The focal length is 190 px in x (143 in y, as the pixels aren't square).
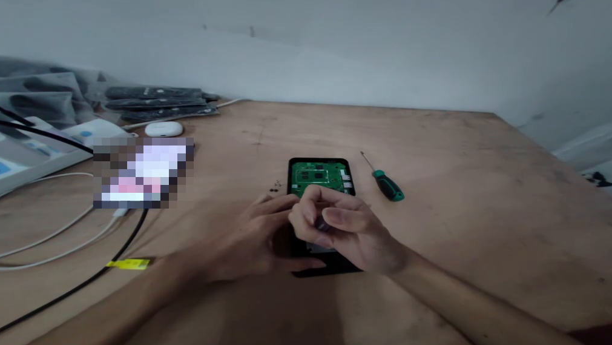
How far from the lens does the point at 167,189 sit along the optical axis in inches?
14.47

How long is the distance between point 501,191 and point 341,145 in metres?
0.345

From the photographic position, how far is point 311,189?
0.194 metres

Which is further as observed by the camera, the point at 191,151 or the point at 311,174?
the point at 191,151

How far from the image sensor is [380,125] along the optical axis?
470 mm

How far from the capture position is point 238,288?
23.0cm

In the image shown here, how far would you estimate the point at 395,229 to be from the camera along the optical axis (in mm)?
288

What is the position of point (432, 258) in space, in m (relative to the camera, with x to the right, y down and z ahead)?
(0.181, 0.162, 0.259)

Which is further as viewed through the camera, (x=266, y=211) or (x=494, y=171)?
(x=494, y=171)

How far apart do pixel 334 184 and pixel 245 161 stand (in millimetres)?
175

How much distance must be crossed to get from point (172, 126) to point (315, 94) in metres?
0.336

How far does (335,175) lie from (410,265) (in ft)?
0.669

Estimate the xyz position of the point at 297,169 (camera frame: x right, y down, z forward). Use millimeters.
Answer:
(-14, -7, 345)

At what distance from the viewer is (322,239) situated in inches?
6.83

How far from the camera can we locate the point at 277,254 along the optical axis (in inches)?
8.95

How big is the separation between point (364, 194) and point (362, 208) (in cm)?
14.3

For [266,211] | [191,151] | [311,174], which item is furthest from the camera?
[191,151]

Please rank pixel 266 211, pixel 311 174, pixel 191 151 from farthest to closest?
pixel 191 151 > pixel 311 174 > pixel 266 211

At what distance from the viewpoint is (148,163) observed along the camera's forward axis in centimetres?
33.9

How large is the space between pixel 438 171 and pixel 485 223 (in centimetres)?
14.4

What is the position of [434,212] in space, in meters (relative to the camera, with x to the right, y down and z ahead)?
(0.223, 0.091, 0.310)

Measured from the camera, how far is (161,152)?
0.353 m
